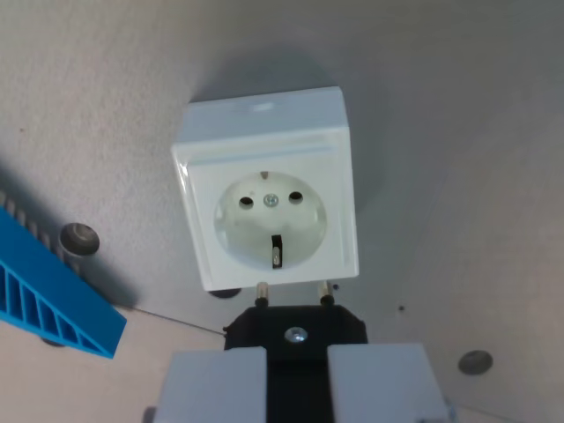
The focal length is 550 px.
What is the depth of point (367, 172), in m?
0.229
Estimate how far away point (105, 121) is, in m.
0.221
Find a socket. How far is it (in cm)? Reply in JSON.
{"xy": [263, 160], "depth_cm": 17.7}
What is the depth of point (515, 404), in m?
0.297
